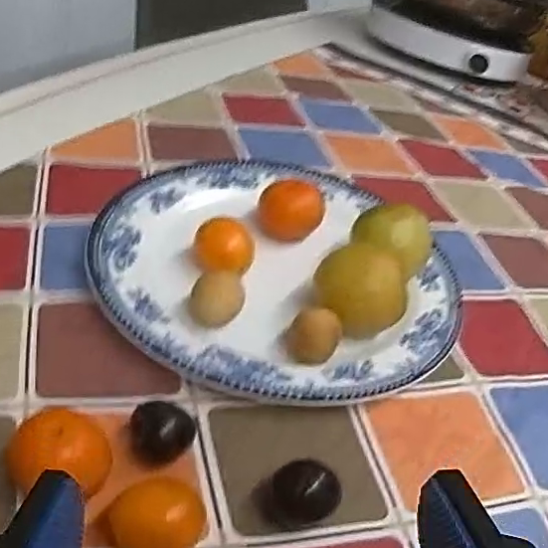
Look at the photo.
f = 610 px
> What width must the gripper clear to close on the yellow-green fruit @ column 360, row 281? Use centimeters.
4.3 cm
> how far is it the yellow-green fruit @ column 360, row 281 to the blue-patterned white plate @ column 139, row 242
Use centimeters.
13.1 cm
